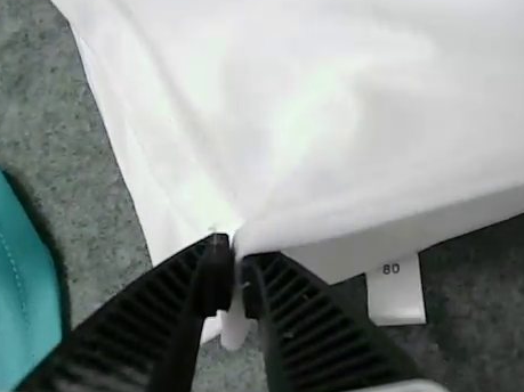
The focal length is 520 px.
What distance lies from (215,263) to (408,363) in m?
0.044

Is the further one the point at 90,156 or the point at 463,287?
the point at 90,156

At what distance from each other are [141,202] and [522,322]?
0.357 feet

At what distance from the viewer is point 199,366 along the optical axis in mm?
154

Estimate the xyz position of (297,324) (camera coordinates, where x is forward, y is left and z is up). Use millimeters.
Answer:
(98, -7, -24)

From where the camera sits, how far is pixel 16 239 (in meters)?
0.164

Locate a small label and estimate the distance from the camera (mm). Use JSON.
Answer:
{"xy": [391, 289], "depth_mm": 141}

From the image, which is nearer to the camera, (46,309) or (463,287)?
(463,287)

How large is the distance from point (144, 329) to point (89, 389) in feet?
0.046

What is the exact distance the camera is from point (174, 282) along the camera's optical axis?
10.7 centimetres

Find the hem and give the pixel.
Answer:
(233, 329)

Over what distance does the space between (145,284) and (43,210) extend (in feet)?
0.276

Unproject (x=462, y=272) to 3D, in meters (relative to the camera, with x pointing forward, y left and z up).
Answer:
(0.140, -0.053, -0.020)

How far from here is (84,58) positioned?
0.170 m

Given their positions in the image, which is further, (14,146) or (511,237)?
(14,146)

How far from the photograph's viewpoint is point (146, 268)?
0.161 meters

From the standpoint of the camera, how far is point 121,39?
0.155 m

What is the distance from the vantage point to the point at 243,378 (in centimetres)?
15.1

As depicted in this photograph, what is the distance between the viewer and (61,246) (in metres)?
0.169
